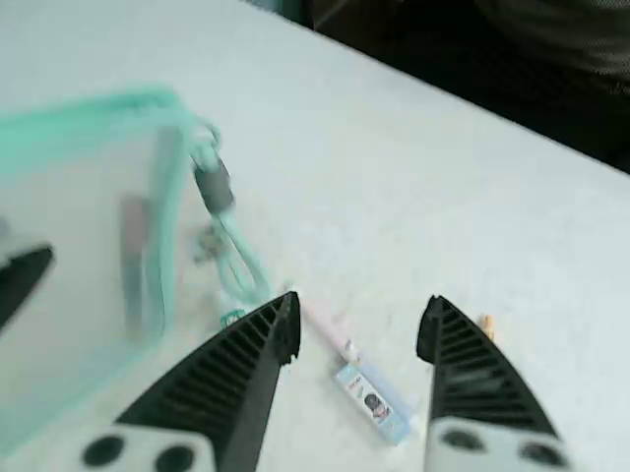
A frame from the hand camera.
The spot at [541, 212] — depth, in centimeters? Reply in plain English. 41 centimetres or so.
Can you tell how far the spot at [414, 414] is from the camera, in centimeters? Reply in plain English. Its depth is about 32 centimetres.
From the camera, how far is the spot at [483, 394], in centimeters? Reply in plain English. The camera is 9 centimetres from the spot at [483, 394].
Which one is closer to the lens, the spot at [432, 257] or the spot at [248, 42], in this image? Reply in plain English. the spot at [432, 257]
